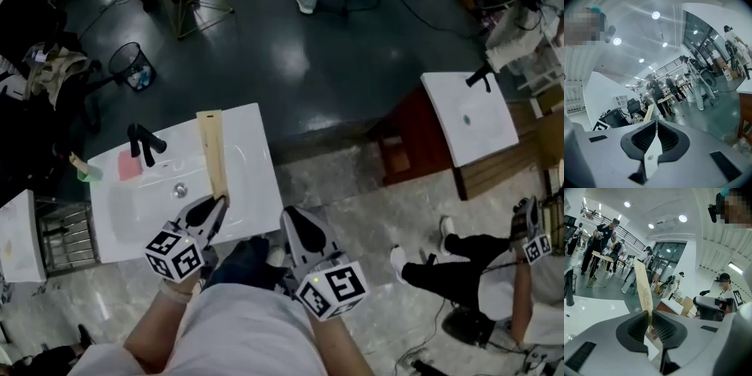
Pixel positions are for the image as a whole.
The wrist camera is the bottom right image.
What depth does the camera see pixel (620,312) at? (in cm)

The camera is 28.6 cm from pixel (620,312).

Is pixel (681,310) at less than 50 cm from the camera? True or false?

false

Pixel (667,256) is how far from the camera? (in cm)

Pixel (667,256) sits about 469.5 cm away.

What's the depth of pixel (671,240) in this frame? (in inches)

Somewhere near 176.8 in.

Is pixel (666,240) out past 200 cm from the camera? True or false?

true

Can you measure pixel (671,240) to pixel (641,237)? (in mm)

approx 3384 mm

